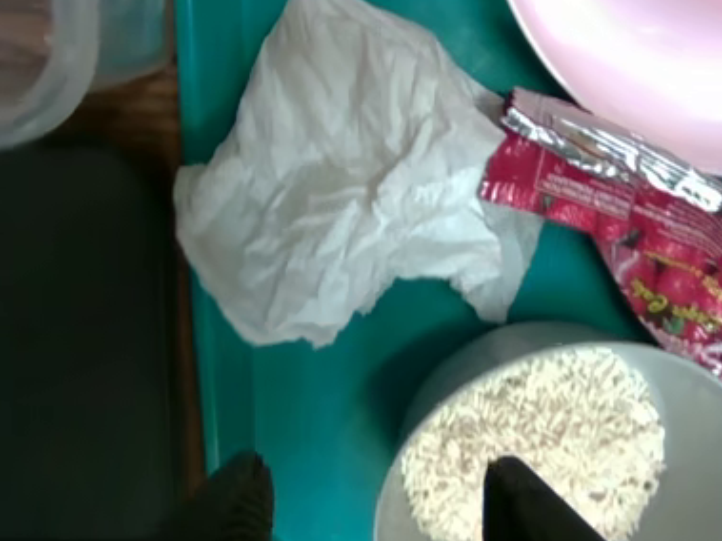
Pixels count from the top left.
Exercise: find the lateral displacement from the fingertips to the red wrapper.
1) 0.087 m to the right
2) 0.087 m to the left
1
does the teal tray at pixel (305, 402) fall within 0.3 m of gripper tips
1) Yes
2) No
1
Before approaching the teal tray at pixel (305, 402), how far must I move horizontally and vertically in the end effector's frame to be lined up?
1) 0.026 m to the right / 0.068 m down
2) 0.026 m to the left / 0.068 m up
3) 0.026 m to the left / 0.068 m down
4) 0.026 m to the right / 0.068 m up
3
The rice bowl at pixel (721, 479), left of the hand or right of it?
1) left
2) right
2
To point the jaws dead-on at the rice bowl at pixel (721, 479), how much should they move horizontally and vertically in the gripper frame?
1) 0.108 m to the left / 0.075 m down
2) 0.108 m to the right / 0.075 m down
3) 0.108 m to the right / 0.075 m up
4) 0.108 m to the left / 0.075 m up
2
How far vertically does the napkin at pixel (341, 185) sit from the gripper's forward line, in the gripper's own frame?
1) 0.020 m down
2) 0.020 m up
2
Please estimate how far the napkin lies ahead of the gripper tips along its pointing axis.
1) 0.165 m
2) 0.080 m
2
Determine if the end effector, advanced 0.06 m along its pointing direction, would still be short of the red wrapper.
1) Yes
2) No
1
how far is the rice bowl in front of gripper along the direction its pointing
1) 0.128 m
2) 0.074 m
2
